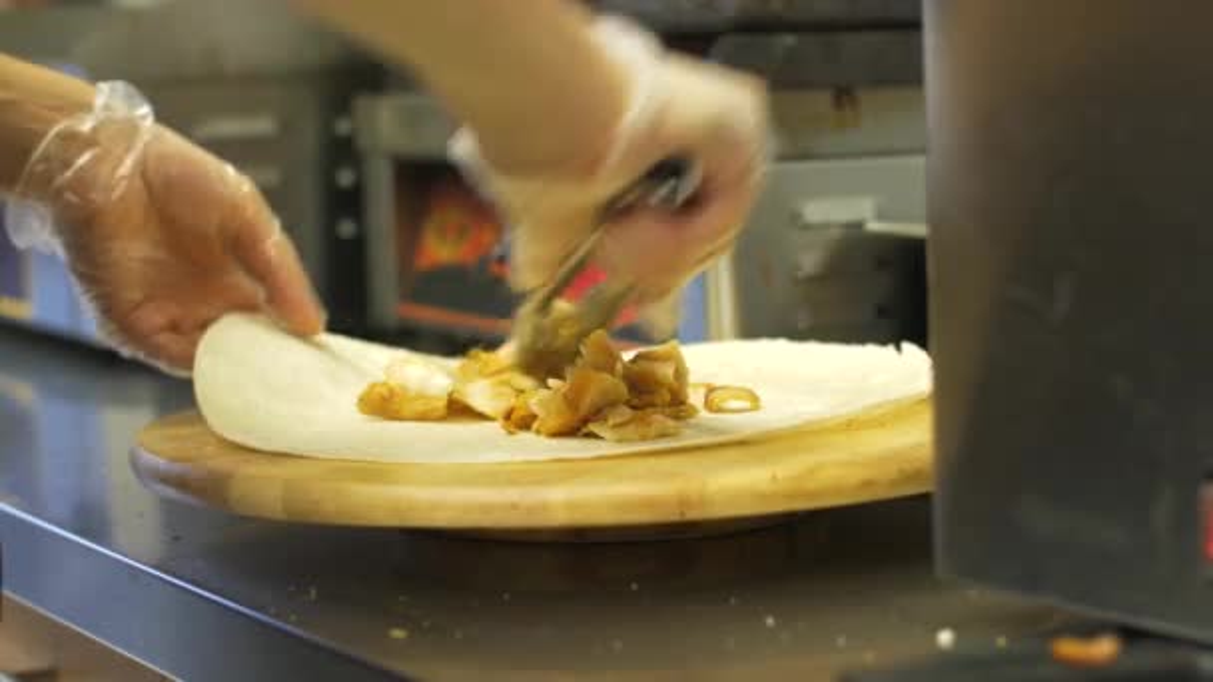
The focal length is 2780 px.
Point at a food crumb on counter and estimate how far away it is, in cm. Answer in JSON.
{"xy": [1086, 651], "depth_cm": 95.2}
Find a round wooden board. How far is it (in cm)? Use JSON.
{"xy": [553, 483], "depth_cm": 113.4}
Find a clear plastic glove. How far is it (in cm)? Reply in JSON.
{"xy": [635, 146], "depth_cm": 110.1}
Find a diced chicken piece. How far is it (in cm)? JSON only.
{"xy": [635, 427], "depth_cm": 122.3}
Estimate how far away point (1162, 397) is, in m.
0.963
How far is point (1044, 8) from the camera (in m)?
0.975
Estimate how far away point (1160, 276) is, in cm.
95.9
